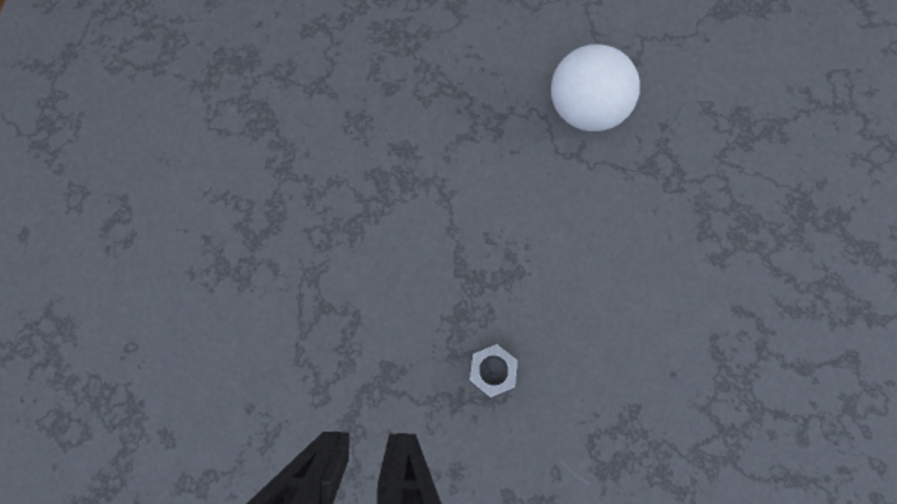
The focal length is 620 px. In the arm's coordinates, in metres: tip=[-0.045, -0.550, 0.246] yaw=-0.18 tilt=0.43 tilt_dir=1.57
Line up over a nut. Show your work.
Nut: pixel (485, 356)
Where the gripper would land: (443, 458)
Offset right in the picture ~ 0.024 m
Offset up in the picture ~ 0.054 m
Picture right, in the arm's axes = (cos(yaw), sin(yaw)) = (cos(-0.18), sin(-0.18)) = (0.984, -0.179)
Picture up, in the arm's axes = (-sin(yaw), cos(yaw)) = (0.179, 0.984)
Move = offset right * picture right + offset up * picture up = 0.024 * (0.984, -0.179) + 0.054 * (0.179, 0.984) = (0.033, 0.049) m
Goal = tip + move = (-0.045, -0.550) + (0.033, 0.049) = (-0.012, -0.501) m
Length of the move = sqrt(0.033**2 + 0.049**2) = 0.059 m
Already lined up (within 0.02 m)? 0.059 >= 0.02, so no
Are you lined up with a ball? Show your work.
Ball: pixel (595, 88)
Where the gripper would land: (443, 458)
Offset right in the picture ~ 0.093 m
Offset up in the picture ~ 0.209 m
Picture right, in the arm's axes = (cos(yaw), sin(yaw)) = (cos(-0.18), sin(-0.18)) = (0.984, -0.179)
Picture up, in the arm's axes = (-sin(yaw), cos(yaw)) = (0.179, 0.984)
Move = offset right * picture right + offset up * picture up = 0.093 * (0.984, -0.179) + 0.209 * (0.179, 0.984) = (0.129, 0.189) m
Goal = tip + move = (-0.045, -0.550) + (0.129, 0.189) = (0.084, -0.361) m
Length of the move = sqrt(0.129**2 + 0.189**2) = 0.229 m
Lined up (within 0.02 m)? 0.229 >= 0.02, so no
